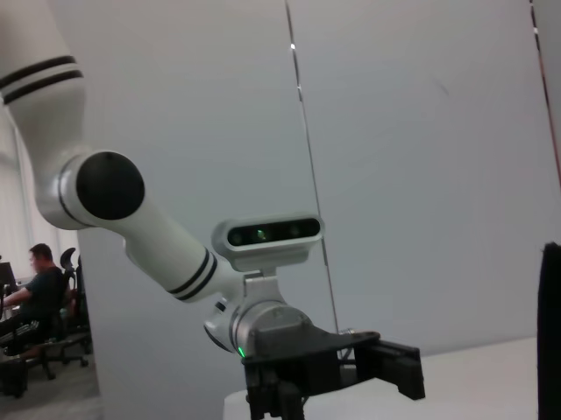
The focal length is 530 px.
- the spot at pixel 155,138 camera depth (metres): 0.856
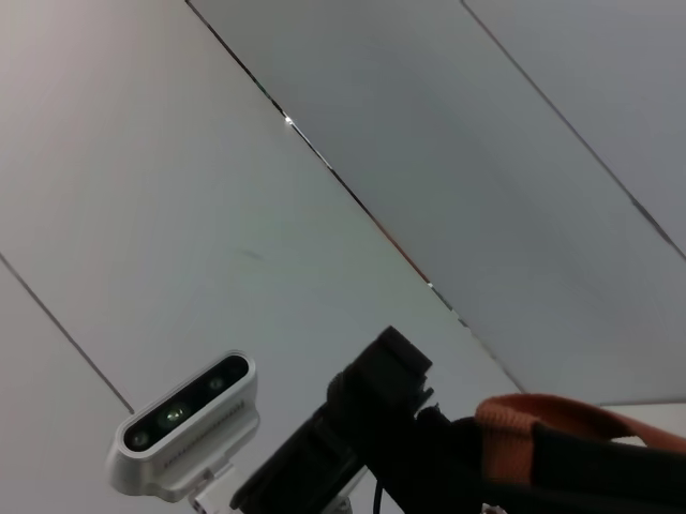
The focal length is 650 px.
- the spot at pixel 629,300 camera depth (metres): 0.728
